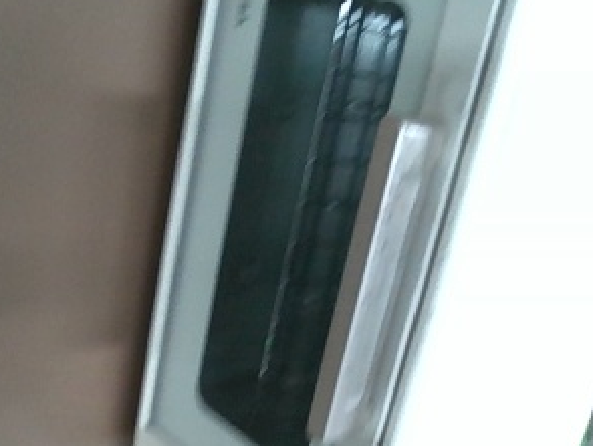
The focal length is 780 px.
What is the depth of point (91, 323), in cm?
45.5
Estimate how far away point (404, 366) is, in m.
0.316
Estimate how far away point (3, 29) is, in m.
0.357
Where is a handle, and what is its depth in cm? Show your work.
Pixel: (390, 194)
Edges: (328, 443), (409, 120)
Span in pixels = sqrt((409 - 328)^2 + (443 - 120)^2) = 333 px
True span ≈ 13.1 cm
Depth = focal length * true span / span in pixels = 780 * 13.1 / 333 = 30.7 cm
